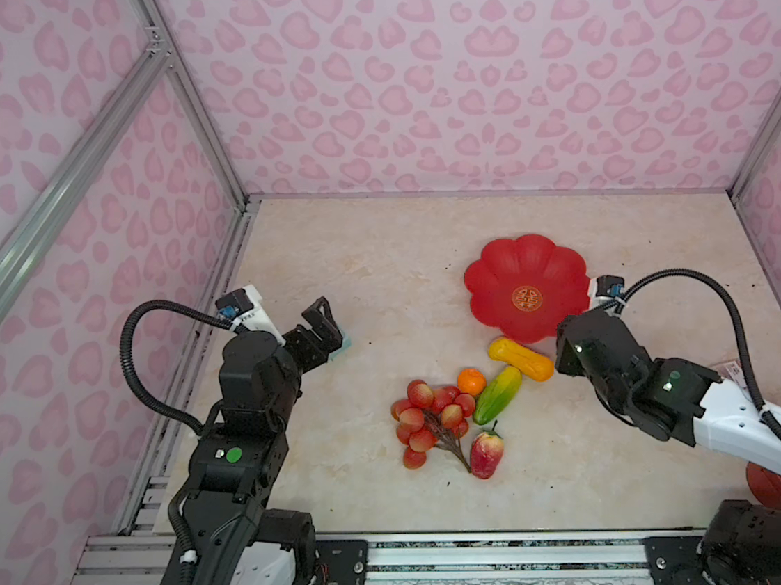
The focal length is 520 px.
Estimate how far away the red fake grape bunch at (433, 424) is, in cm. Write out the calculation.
Edges: (398, 424), (468, 424)
True size: about 11.5 cm
Apparent size = 468 - 398 = 70 px
Distance = focal length * true size / apparent size = 520 * 11.5 / 70 = 85.4 cm
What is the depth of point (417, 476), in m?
0.83
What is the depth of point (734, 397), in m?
0.54
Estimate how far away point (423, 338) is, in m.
0.99
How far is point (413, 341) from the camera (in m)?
0.99
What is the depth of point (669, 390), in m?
0.56
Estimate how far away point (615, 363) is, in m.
0.59
